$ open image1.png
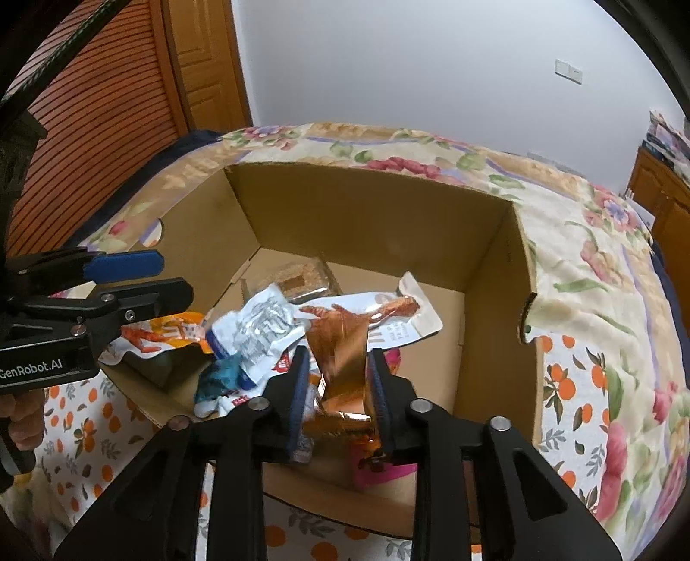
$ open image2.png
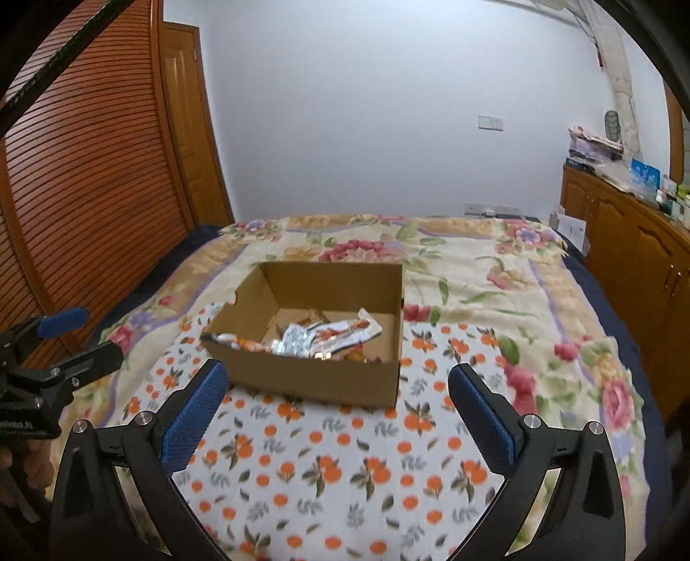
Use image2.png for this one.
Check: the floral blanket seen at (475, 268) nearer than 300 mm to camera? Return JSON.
{"value": false}

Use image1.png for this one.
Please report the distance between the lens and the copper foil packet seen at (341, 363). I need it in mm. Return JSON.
{"value_mm": 117}

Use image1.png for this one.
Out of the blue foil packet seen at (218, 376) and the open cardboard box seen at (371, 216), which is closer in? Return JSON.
{"value": "blue foil packet"}

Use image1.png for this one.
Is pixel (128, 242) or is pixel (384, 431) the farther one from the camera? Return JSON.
{"value": "pixel (128, 242)"}

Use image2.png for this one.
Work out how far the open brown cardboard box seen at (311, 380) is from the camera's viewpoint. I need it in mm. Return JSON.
{"value_mm": 366}

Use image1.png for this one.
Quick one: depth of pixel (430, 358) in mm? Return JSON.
{"value_mm": 232}

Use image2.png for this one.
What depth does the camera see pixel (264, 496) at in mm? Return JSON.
{"value_mm": 274}

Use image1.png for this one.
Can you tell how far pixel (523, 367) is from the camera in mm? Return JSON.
{"value_mm": 107}

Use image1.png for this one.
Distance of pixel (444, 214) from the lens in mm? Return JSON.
{"value_mm": 221}

